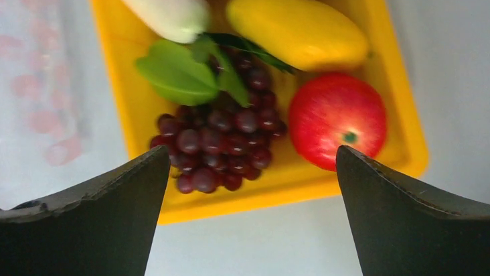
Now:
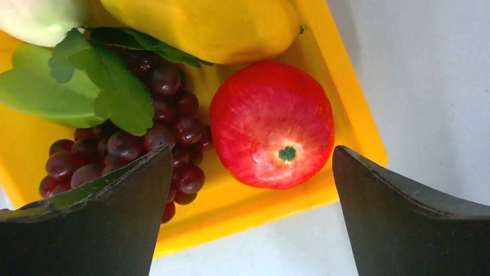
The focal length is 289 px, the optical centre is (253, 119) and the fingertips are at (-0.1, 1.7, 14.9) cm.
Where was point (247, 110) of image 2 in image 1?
[325, 100]
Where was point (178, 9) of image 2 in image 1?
[281, 26]
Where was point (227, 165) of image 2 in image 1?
[301, 142]
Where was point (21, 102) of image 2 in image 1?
[154, 77]
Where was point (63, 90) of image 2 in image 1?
[183, 73]
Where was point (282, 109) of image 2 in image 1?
[351, 104]
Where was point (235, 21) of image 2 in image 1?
[323, 40]
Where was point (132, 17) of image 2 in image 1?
[245, 28]
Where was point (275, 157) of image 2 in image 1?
[341, 139]
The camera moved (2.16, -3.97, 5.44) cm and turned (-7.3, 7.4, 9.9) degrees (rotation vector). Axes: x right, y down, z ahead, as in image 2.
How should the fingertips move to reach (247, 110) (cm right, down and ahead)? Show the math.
In image 1: (325, 100)
Lens distortion: small
Without the rotation = (325, 100) rotated by (7.3, -7.4, -9.9) degrees = (280, 55)
Disparity in y = 55 − 110 = -55 px
Pixels from centre = 55 − 119 = -64 px
Depth = (focal length × move down − pixels from centre × move ahead) / disparity = (289 × (-3.97) − (-64) × 5.44) / (-55) = (-1147.33 − (-348.16)) / (-55) = -799.17 / (-55) = 14.5 cm
Right of the camera = (x − centre x) × depth / focal length = (247 − 253) × 14.5 / 289 = -0.3 cm
Down from the camera = (y − centre y) × depth / focal length = (110 − 119) × 14.5 / 289 = -0.5 cm
Offset = (right, down, depth) − fingertips = (-0.3, -0.5, 14.5) − (-0.1, 1.7, 14.9) = (-0.2, -2.2, -0.4) cm
If I closed now, would that point be between the fingertips? maybe
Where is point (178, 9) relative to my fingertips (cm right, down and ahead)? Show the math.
In image 1: (281, 26)
Lens distortion: small
Without the rotation = (281, 26) rotated by (7.3, -7.4, -9.9) degrees = (224, -17)
Disparity in x = 224 − 178 = 46 px
Pixels from centre = 224 − 253 = -29 px
Depth = (focal length × move right − pixels from centre × move ahead) / disparity = (289 × 2.16 − (-29) × 5.44) / 46 = (624.24 − (-157.76)) / 46 = 782 / 46 = 17.0 cm
Right of the camera = (x − centre x) × depth / focal length = (178 − 253) × 17.0 / 289 = -4.4 cm
Down from the camera = (y − centre y) × depth / focal length = (9 − 119) × 17.0 / 289 = -6.5 cm
Offset = (right, down, depth) − fingertips = (-4.4, -6.5, 17.0) − (-0.1, 1.7, 14.9) = (-4.3, -8.2, 2.1) cm
If I closed now, would that point be between the fingertips? no
